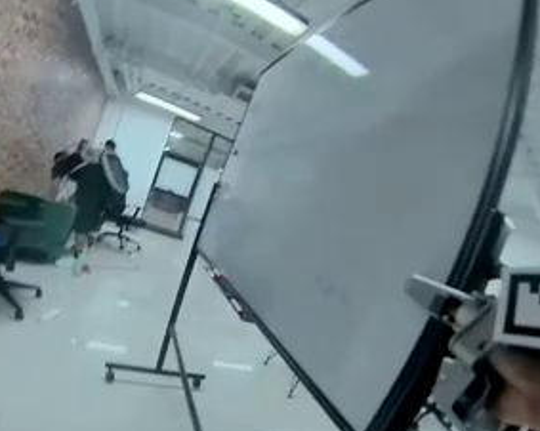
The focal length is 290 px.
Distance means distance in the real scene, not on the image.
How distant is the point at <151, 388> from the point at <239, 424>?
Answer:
They're about 0.50 m apart.
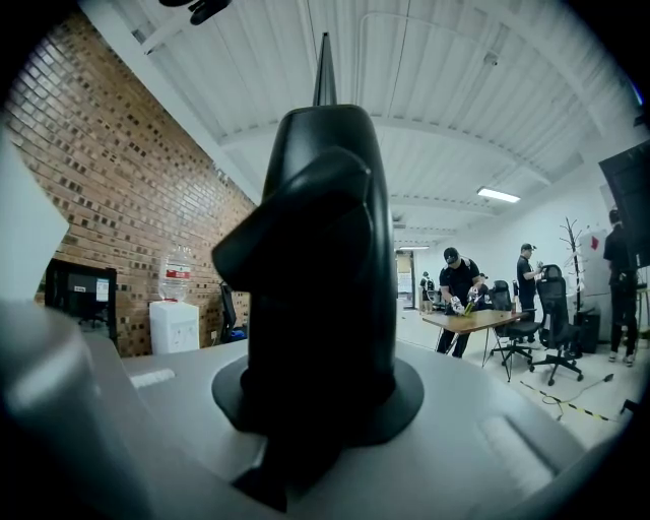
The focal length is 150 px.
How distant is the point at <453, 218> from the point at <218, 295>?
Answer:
They're about 5.20 m apart.
